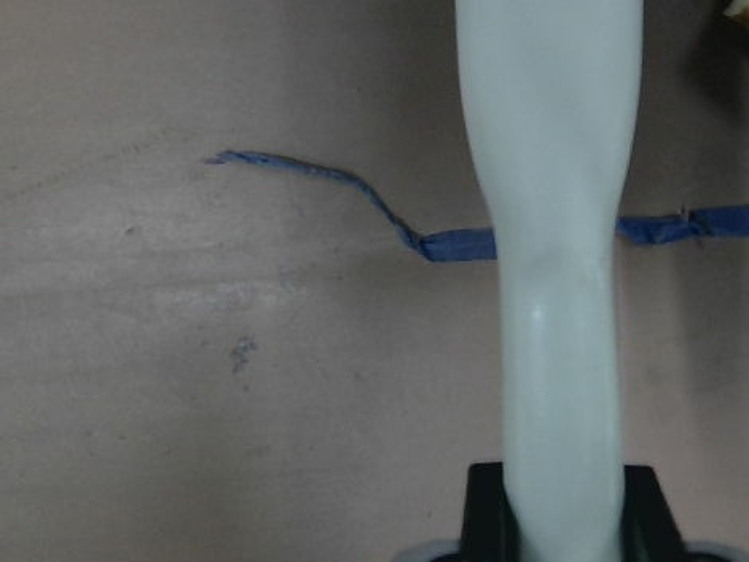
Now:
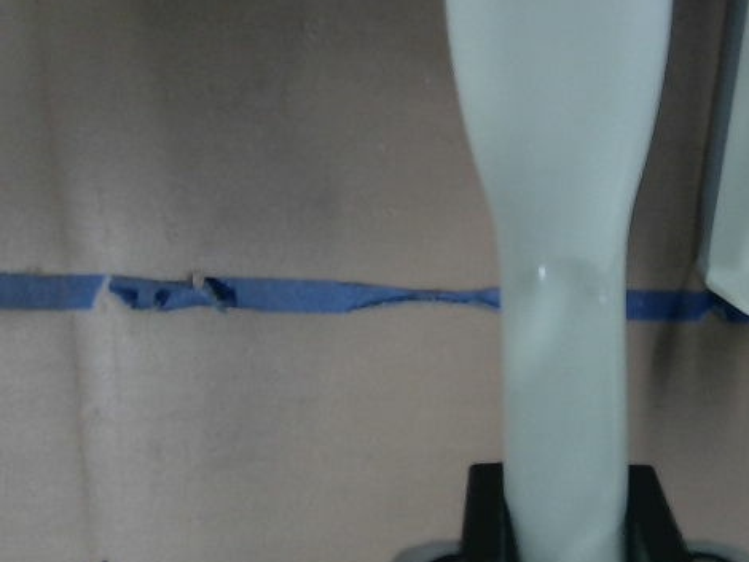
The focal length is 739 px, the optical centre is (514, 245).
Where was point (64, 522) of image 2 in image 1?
hidden
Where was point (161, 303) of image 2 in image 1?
[652, 243]
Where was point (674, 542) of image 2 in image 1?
on the gripper
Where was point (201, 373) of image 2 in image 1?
[685, 306]
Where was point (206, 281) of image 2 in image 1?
[688, 218]
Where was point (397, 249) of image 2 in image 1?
out of view
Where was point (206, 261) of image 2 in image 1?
[688, 201]
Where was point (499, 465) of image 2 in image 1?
on the gripper
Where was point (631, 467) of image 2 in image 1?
on the gripper
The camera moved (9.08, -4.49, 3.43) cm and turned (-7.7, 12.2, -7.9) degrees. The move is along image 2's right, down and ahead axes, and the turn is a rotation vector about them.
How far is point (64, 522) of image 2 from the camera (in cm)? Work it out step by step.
Match in image 1: hidden, so can't triangulate
Estimated depth ≈ 21.6 cm
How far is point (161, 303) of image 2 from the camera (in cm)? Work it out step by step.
Match in image 1: (652, 243)
Lens distortion: small
Without the rotation = (652, 243) rotated by (7.7, -12.2, 7.9) degrees = (500, 152)
Parallax in x = 500 - 161 = 339 px
Pixels from centre = 500 - 514 = -14 px
Depth = (focal length * move right - pixels from centre * move ahead) / parallax = (739 * 9.08 - (-14) * 3.43) / 339 = (6710.12 - (-48.02)) / 339 = 6758.14 / 339 = 19.9 cm
